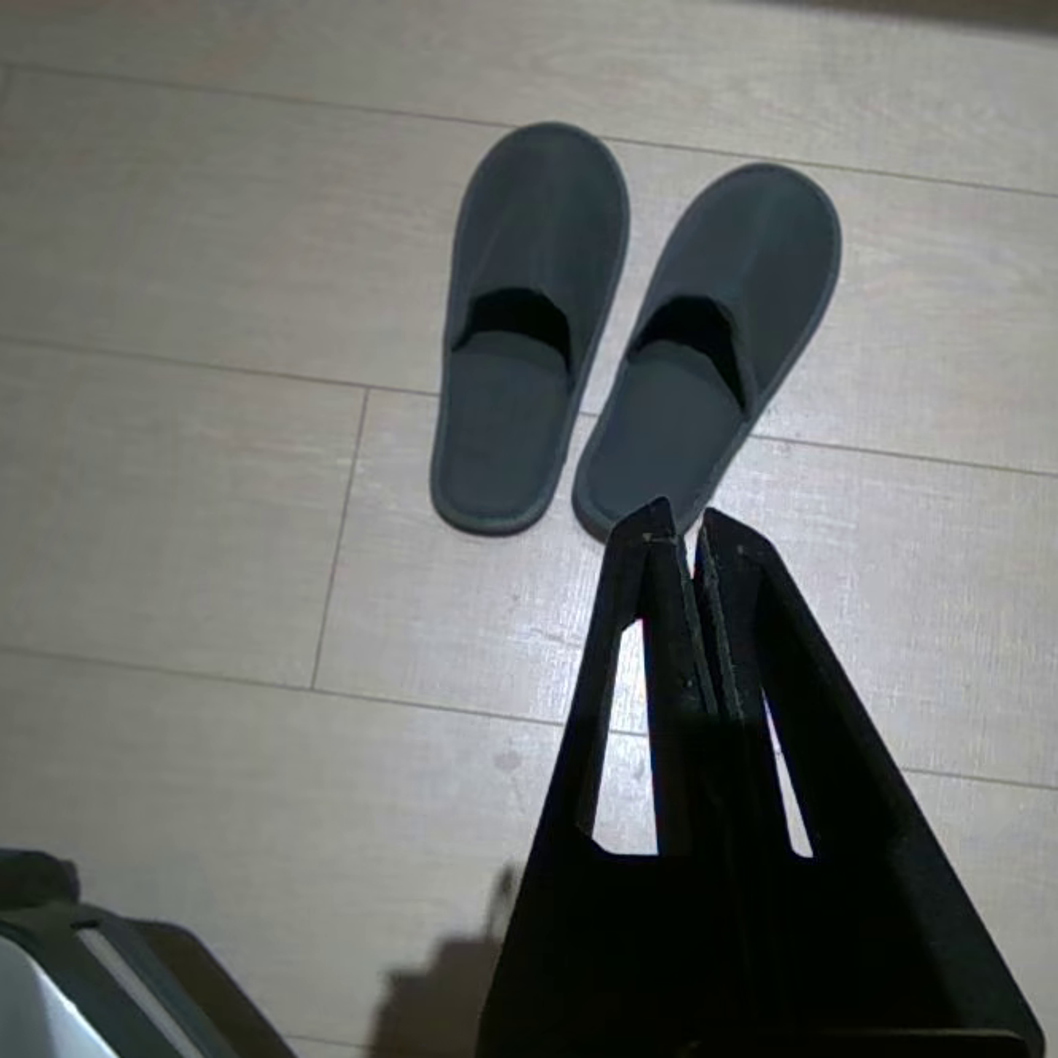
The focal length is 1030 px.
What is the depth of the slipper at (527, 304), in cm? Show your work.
Real size ≈ 27.0 cm
Endpoints: (482, 534), (563, 125)
Size in the image = √((563 - 482)² + (534 - 125)²) = 417 px
Depth = focal length × real size / size in the image = 1030 × 27.0 / 417 = 66.7 cm
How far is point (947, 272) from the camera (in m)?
0.68
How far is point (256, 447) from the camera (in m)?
0.66
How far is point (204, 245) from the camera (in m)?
0.68
